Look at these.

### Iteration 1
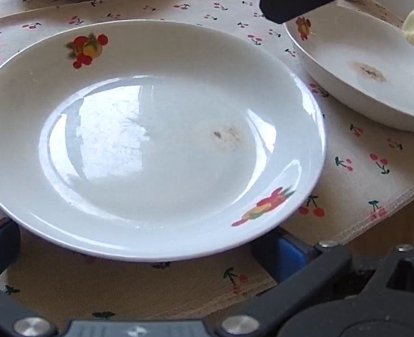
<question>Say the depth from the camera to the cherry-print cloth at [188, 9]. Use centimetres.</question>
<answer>32.9 centimetres</answer>
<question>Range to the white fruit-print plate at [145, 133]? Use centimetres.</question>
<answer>18.7 centimetres</answer>
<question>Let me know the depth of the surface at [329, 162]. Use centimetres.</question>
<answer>20.4 centimetres</answer>
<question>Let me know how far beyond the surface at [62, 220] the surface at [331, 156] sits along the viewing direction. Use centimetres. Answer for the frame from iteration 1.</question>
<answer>7.8 centimetres</answer>

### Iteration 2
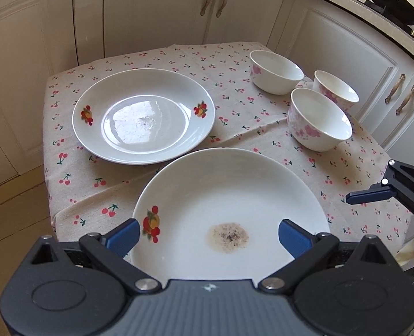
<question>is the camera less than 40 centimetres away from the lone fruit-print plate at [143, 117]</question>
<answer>yes</answer>
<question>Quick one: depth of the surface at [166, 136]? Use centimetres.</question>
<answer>26.3 centimetres</answer>
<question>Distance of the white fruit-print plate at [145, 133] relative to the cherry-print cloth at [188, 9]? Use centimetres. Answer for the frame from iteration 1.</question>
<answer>19.9 centimetres</answer>

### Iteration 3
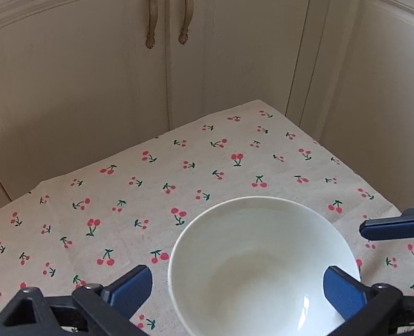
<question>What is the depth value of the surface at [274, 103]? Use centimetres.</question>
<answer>78.7 centimetres</answer>
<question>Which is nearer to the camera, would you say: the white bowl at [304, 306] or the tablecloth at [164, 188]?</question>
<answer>the white bowl</answer>

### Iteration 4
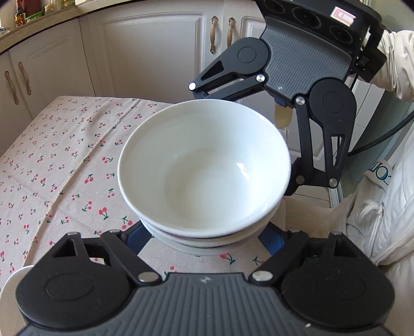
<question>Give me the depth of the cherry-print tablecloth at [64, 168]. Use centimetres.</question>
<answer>25.4 centimetres</answer>
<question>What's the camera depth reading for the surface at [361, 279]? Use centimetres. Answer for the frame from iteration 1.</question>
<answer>9.1 centimetres</answer>
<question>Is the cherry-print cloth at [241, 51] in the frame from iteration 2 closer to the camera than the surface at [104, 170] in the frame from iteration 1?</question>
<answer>no</answer>
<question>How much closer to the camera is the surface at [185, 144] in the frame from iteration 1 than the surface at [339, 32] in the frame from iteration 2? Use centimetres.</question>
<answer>41.0 centimetres</answer>
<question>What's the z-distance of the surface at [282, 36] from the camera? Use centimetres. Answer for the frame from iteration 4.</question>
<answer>13.3 centimetres</answer>
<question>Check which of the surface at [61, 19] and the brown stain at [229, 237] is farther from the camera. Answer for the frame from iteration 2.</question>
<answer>the surface at [61, 19]</answer>
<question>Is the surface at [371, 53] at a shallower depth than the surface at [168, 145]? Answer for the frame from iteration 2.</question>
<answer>no</answer>
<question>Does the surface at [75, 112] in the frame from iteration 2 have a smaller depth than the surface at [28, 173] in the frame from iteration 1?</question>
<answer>no</answer>
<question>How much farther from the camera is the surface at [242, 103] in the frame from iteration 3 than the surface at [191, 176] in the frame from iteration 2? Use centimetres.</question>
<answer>51.2 centimetres</answer>
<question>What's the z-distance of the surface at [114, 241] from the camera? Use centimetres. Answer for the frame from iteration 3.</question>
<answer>21.9 centimetres</answer>
